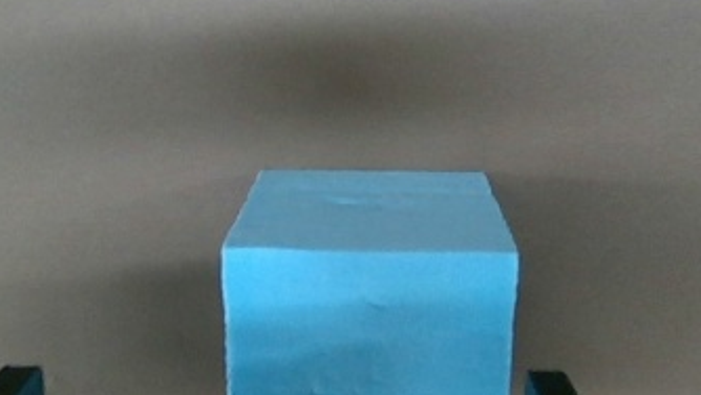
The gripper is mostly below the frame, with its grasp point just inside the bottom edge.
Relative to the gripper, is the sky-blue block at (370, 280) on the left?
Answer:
No.
